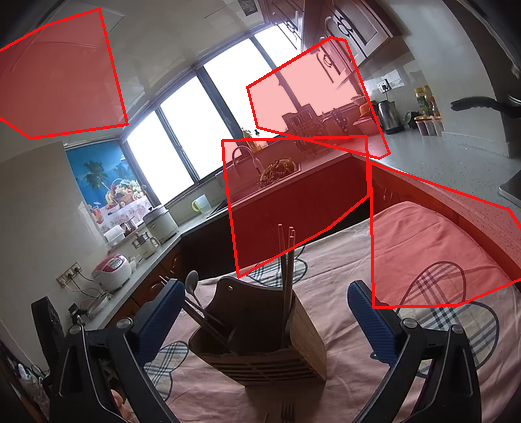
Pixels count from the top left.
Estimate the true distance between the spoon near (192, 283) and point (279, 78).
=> 2.00m
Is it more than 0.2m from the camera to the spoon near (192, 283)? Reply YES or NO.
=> YES
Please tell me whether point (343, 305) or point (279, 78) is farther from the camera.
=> point (279, 78)
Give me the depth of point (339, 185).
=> 1.20m
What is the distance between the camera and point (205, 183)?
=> 1.93m
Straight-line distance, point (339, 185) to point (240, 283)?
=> 1.14m
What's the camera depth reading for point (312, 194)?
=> 1.26m
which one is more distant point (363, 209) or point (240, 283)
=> point (363, 209)
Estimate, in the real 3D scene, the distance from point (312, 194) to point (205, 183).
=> 1.14m
